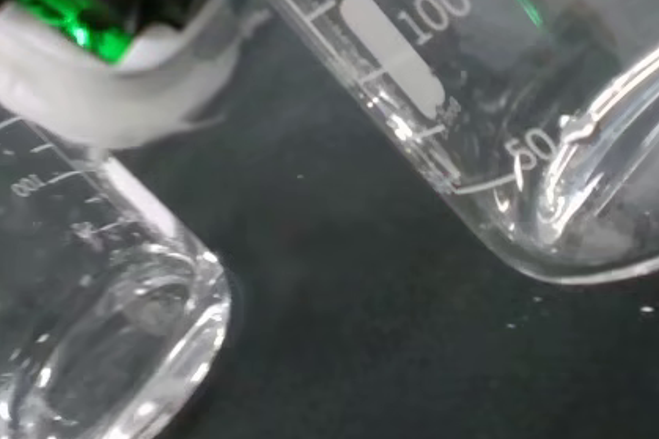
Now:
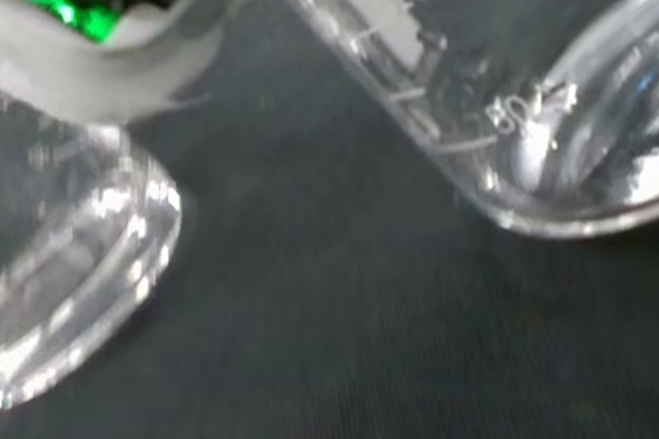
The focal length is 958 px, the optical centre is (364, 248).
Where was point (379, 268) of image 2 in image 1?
[441, 383]
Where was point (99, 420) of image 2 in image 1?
out of view
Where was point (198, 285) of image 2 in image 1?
[255, 377]
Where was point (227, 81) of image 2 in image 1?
[255, 147]
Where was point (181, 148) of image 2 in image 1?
[216, 218]
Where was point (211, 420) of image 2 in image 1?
out of view
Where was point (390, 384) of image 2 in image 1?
out of view
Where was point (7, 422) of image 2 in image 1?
out of view
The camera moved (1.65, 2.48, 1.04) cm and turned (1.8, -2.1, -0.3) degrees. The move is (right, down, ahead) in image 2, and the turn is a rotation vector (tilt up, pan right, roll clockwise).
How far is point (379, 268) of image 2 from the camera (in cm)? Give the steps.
In image 1: (441, 383)
Lens distortion: small
With the camera's turn undone = (441, 383) rotated by (-1.8, 2.1, 0.3) degrees = (476, 415)
Disparity in y = 415 - 268 = 147 px
Pixels from centre = 415 - 248 = 167 px
Depth = (focal length * move down - pixels from centre * move ahead) / disparity = (958 * 2.48 - 167 * 1.04) / 147 = (2375.84 - 173.68) / 147 = 2202.16 / 147 = 15.0 cm
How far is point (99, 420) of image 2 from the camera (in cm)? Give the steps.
In image 1: out of view, so can't triangulate
Depth by eye: about 16.8 cm
